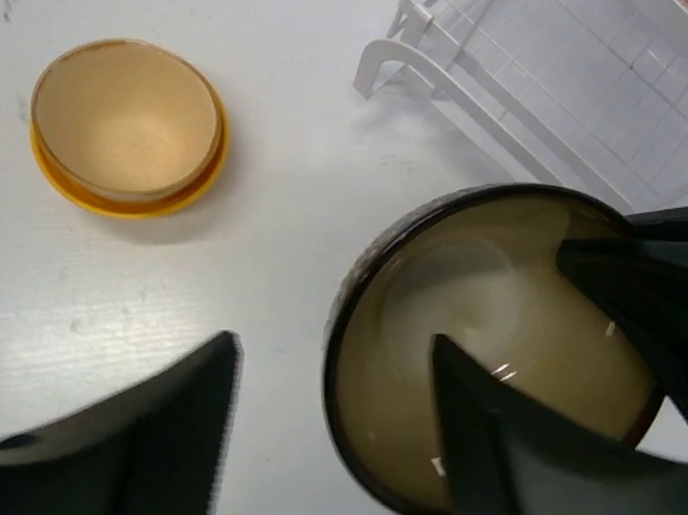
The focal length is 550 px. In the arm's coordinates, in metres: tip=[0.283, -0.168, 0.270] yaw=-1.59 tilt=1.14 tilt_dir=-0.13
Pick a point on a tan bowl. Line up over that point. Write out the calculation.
Tan bowl: pixel (129, 126)
Where the gripper would land: (332, 343)
Error right in the picture ≈ -0.110 m
Error up in the picture ≈ 0.184 m
Picture right, in the arm's axes = (cos(yaw), sin(yaw)) = (cos(-1.59), sin(-1.59)) = (-0.019, -1.000)
Picture up, in the arm's axes = (-sin(yaw), cos(yaw)) = (1.000, -0.019)
Move = error right × picture right + error up × picture up = -0.110 × (-0.019, -1.000) + 0.184 × (1.000, -0.019) = (0.186, 0.107) m
New position = tip + move = (0.283, -0.168) + (0.186, 0.107) = (0.469, -0.061) m
Distance to move = √(0.186² + 0.107²) = 0.215 m
Lined up before moving (within 0.02 m)? 0.215 ≥ 0.02, so no
